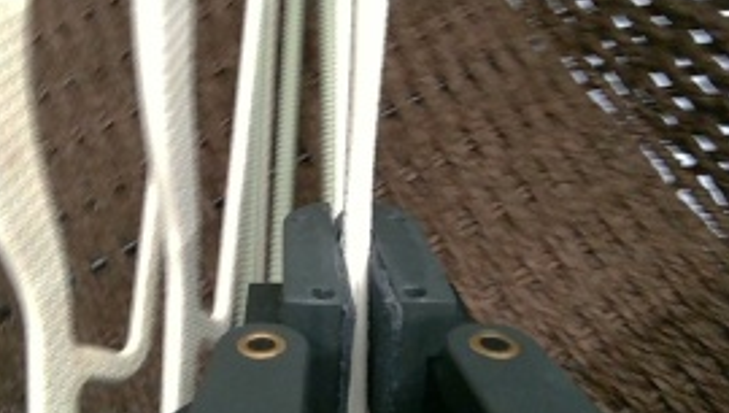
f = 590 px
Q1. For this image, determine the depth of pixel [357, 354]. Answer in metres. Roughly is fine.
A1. 0.09

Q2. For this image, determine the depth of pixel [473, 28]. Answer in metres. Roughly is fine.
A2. 0.24

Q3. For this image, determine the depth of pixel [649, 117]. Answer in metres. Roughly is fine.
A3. 0.22

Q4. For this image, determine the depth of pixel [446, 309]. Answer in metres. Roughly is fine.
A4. 0.08

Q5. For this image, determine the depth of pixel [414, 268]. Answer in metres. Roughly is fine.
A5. 0.09

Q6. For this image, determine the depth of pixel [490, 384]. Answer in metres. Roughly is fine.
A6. 0.07

